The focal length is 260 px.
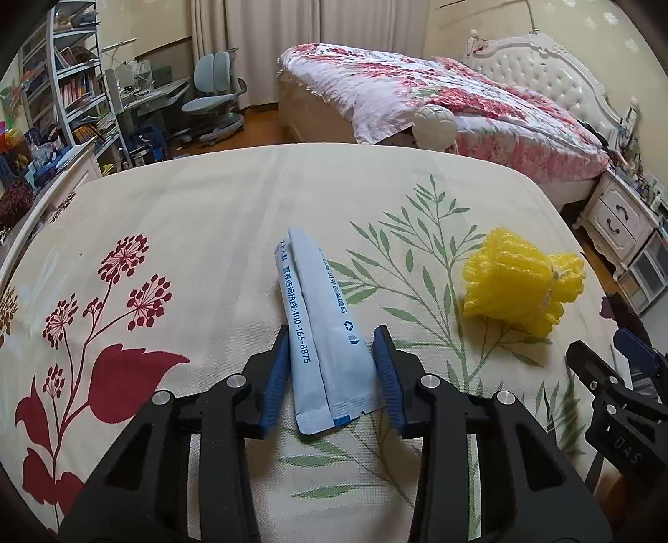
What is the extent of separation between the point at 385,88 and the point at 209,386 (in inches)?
25.64

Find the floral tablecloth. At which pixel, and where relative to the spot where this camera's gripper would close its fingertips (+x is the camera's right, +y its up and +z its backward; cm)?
[209,216], offset (-10.0, 7.7, -5.5)

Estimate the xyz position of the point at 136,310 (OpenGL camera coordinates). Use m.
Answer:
(-0.129, -0.026, -0.130)

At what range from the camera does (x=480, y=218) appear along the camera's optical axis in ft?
0.626

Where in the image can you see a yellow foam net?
[522,279]

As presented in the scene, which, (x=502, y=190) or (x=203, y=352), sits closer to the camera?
(x=203, y=352)

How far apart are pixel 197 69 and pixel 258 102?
32.36 inches

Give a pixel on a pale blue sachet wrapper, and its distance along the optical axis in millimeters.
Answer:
[317,330], 108 millimeters

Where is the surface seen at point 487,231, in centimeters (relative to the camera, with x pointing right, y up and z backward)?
(12.3, 3.1, -18.1)

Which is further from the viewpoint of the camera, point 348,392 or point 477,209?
point 477,209

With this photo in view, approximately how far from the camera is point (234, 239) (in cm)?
16.9

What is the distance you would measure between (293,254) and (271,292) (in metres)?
0.030

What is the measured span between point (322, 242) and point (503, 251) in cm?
11.0

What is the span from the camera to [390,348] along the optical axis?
0.328 ft

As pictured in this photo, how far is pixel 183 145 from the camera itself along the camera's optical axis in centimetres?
176.2

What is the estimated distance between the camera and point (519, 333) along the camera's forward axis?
124 millimetres

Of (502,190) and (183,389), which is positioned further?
(502,190)

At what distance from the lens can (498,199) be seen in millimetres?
213

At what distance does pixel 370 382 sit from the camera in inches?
4.10

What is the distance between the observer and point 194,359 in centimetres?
11.4
